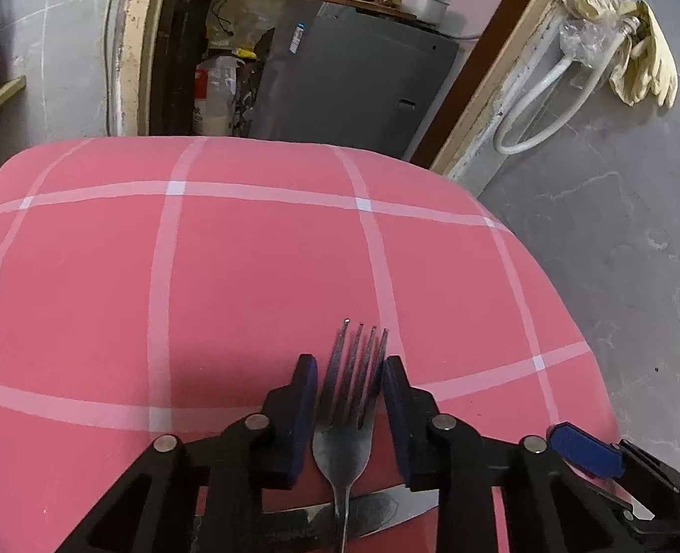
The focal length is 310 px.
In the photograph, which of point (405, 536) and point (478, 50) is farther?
point (478, 50)

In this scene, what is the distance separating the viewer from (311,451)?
0.099 metres

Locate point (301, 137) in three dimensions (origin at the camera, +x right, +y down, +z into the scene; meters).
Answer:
(-0.128, -0.448, 0.912)

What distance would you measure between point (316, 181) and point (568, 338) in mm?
206

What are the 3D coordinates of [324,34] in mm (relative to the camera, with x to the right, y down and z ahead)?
(-48, -650, 631)

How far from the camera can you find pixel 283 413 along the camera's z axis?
8.3cm

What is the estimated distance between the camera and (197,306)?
0.111 m

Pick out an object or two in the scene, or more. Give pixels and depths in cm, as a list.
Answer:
- white hose (570, 112): 41.9 cm
- pink checked tablecloth (255, 264): 12.8 cm
- grey cabinet (355, 75): 76.0 cm
- metal fork (350, 413): 11.0 cm
- knife (379, 510): 9.0 cm

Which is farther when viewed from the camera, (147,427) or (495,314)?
(495,314)

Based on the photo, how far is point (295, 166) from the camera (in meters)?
0.170

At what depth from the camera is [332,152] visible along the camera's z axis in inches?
7.84

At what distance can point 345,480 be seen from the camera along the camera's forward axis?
3.71 inches

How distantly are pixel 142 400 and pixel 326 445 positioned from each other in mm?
71

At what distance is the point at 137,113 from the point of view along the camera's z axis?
0.394 meters

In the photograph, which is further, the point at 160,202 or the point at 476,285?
the point at 476,285

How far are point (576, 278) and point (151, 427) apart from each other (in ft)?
2.234

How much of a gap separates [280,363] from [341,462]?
0.045 m

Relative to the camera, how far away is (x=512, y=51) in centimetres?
43.6
